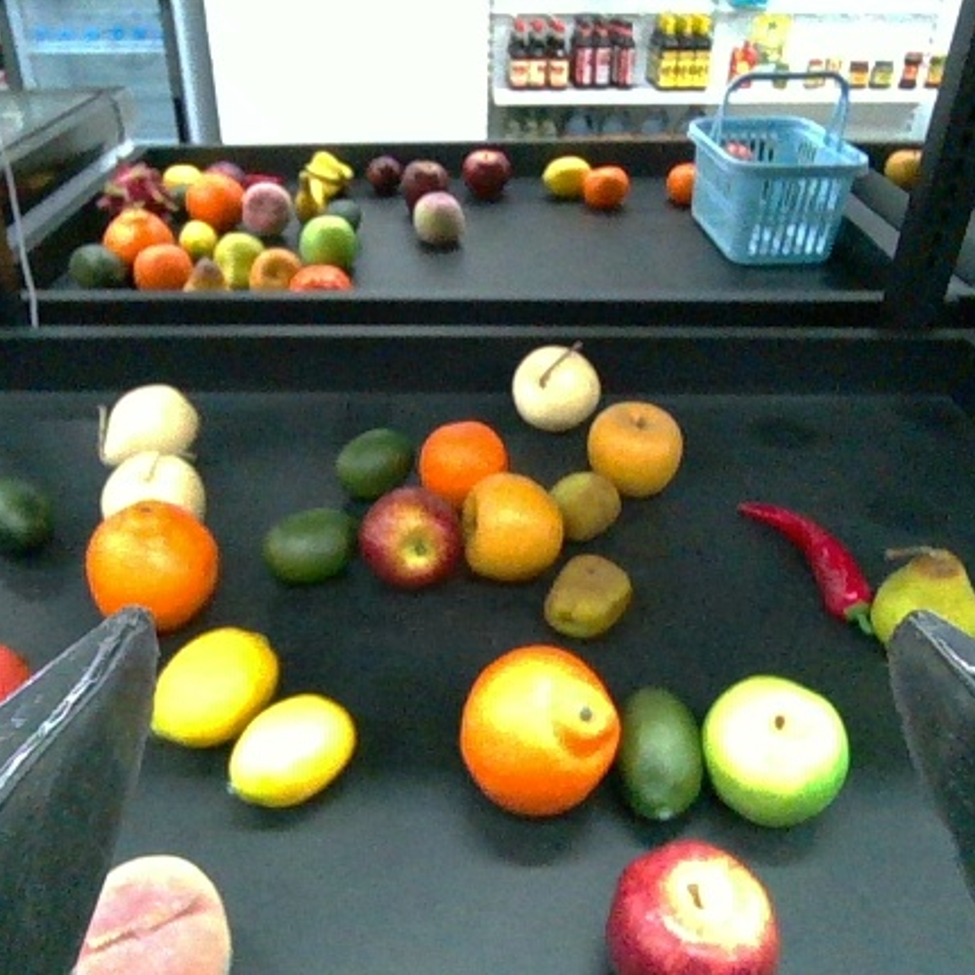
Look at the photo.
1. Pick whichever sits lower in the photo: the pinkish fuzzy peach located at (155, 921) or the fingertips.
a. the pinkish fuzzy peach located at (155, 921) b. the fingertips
a. the pinkish fuzzy peach located at (155, 921)
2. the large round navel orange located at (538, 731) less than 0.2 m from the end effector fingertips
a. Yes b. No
b. No
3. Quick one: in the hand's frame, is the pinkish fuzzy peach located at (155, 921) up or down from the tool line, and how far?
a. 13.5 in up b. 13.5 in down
b. 13.5 in down
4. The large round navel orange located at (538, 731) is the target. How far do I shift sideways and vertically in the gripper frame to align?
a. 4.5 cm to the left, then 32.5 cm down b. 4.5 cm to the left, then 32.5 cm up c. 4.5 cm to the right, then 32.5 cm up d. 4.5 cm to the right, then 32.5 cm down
d. 4.5 cm to the right, then 32.5 cm down
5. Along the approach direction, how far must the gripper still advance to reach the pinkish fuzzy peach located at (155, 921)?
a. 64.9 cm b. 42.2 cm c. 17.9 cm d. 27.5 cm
c. 17.9 cm
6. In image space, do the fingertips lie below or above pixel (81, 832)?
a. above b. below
a. above
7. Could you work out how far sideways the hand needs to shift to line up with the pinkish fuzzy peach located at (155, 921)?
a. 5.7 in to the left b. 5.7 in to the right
a. 5.7 in to the left
